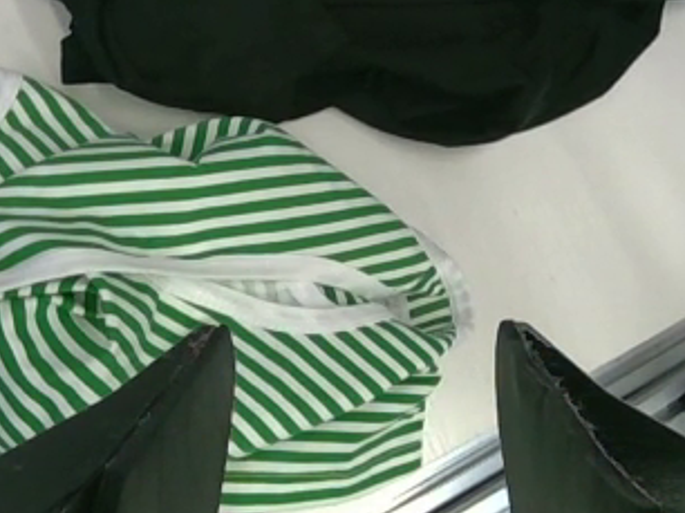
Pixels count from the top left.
Depth reading at point (59, 254), in m? A rough figure will do. Answer in JSON.
Answer:
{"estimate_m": 0.33}
Depth reading at point (410, 265), in m? A rough figure will do. Answer in JSON.
Answer:
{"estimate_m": 0.43}
Depth reading at point (139, 272), in m? A rough figure will do. Answer in JSON.
Answer:
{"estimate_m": 0.34}
Depth reading at point (368, 505), in m? A rough figure will do. Answer in JSON.
Answer:
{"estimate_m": 0.45}
Depth reading at point (142, 413), in m? A rough figure will do. Answer in JSON.
Answer:
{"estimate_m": 0.10}
Depth reading at point (596, 254), in m? A rough figure will do. Answer in JSON.
Answer:
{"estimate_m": 0.53}
Estimate the distance from the camera to point (357, 357). (Unit: m) A rough figure will do. Answer in JSON.
Answer:
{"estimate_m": 0.39}
